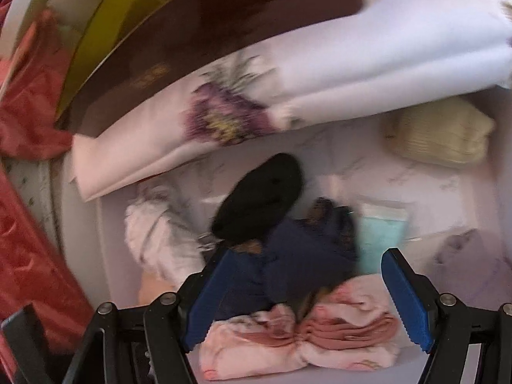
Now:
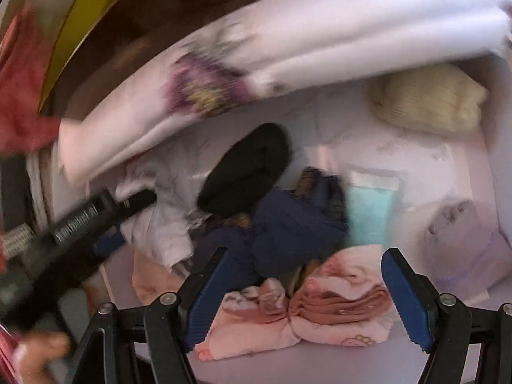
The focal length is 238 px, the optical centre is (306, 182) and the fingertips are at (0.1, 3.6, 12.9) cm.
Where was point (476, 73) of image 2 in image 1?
[483, 105]
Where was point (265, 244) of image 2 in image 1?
[276, 270]
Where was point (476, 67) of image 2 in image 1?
[483, 100]
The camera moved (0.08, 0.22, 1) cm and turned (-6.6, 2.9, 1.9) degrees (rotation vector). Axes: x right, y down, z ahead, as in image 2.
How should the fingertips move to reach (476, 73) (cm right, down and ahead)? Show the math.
Same point in image 1: (483, 105)
Lens distortion: too large to triangulate
Estimated depth ≈ 16.7 cm
Right of the camera ≈ 16.3 cm
Down from the camera ≈ -10.4 cm
Offset = (right, down, depth) − fingertips = (16.3, -10.4, 16.7) − (0.1, 3.6, 12.9) = (16.2, -14.0, 3.8) cm
Is that point where the fingertips would close? no
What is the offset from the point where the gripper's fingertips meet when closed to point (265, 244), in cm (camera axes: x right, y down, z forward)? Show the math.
Same point in image 1: (276, 270)
Lens distortion: small
With the camera's turn undone = (276, 270) rotated by (6.6, -2.9, -1.9) degrees = (267, 242)
Disparity in x = 267 − 265 = 2 px, too small to triangulate
Estimated depth ≈ 18.3 cm
Right of the camera ≈ -3.2 cm
Down from the camera ≈ 5.0 cm
Offset = (right, down, depth) − fingertips = (-3.2, 5.0, 18.3) − (0.1, 3.6, 12.9) = (-3.3, 1.4, 5.4) cm
Is that point where the fingertips would close? no
